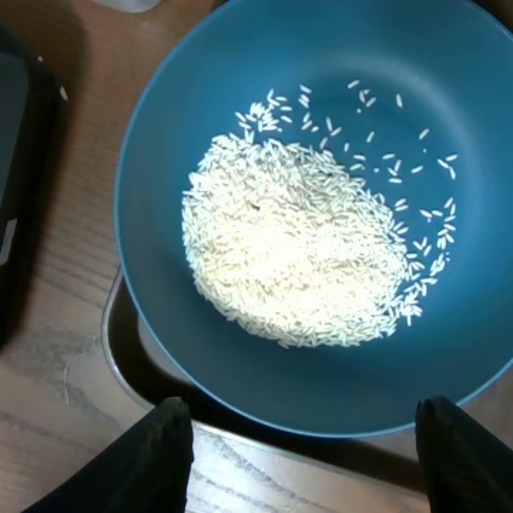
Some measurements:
distance gripper fingertips→the blue bowl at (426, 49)?
(A) 124 mm
(B) 282 mm
(C) 187 mm
Answer: C
